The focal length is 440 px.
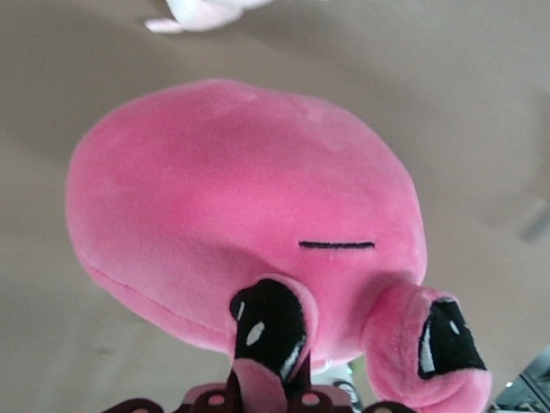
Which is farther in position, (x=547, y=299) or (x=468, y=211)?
(x=547, y=299)

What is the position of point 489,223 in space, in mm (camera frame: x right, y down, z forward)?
(389, 32, 766)

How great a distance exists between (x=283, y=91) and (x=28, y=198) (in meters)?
0.33

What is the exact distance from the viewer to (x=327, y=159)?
0.592 feet

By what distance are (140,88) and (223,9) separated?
5.34 inches

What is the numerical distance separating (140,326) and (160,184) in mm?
568

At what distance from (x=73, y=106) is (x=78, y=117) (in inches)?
0.52

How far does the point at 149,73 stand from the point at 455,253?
1.965 ft

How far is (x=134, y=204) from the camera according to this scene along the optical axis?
17.2cm

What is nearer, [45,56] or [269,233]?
[269,233]

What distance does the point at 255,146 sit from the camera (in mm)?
178

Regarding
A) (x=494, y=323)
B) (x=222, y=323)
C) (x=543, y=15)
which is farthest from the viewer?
(x=494, y=323)

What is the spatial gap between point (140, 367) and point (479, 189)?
2.094 feet

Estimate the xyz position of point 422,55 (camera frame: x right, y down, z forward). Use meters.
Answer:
(0.193, -0.197, 0.564)

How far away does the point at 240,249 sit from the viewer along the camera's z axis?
0.541ft

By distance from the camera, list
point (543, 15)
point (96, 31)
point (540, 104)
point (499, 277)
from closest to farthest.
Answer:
point (96, 31)
point (543, 15)
point (540, 104)
point (499, 277)

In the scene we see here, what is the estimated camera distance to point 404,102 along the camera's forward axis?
59.3 cm

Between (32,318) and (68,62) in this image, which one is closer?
(68,62)

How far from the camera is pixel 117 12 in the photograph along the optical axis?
45.7 cm

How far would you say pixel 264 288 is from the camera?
0.482ft

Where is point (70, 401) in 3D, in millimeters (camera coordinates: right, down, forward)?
(-336, 321, 727)

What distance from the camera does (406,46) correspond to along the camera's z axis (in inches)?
21.73

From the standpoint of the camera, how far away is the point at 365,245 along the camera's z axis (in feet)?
0.56
